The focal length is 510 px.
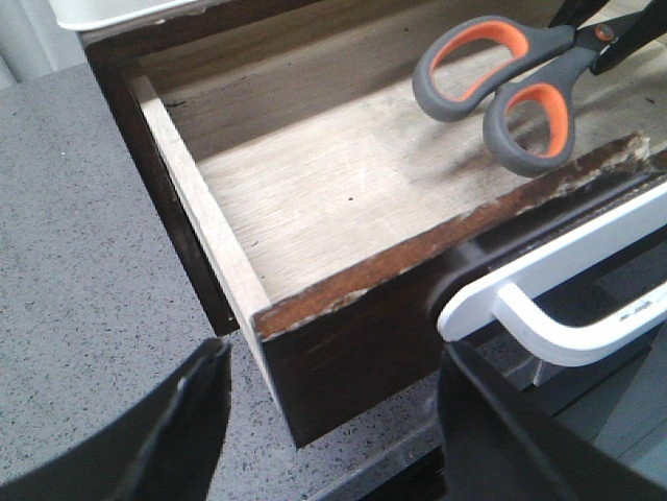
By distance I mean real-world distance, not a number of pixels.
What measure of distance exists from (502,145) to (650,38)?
0.287 feet

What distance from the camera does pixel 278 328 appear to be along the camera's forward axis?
0.436ft

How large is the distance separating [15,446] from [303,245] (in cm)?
22.6

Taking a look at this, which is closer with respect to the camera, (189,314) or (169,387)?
(169,387)

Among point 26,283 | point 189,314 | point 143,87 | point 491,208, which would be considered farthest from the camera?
point 26,283

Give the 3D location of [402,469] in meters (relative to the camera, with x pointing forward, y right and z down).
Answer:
(0.299, 0.040, 0.138)

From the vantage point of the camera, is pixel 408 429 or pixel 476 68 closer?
pixel 408 429

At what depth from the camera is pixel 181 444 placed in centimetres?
8.1

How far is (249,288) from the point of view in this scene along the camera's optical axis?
0.498 ft

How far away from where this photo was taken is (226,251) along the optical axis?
16.4 centimetres

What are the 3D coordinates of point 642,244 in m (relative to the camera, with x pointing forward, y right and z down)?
(0.195, 0.116, 0.006)

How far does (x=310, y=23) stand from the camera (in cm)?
33.8

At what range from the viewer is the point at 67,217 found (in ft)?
1.501

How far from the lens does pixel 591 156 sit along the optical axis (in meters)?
0.161

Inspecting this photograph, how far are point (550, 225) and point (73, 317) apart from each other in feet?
1.123

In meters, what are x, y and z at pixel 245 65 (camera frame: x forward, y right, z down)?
(0.319, -0.055, -0.102)

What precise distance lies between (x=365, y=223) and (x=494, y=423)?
0.179 metres

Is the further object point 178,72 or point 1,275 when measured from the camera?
point 1,275

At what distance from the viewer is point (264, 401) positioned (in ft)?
1.045

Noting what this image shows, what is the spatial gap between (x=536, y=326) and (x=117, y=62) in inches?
7.46

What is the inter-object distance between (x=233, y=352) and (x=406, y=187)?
165 mm

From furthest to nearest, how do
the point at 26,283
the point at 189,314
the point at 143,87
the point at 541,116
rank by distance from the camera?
the point at 26,283
the point at 189,314
the point at 541,116
the point at 143,87

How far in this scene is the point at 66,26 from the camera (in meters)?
0.214
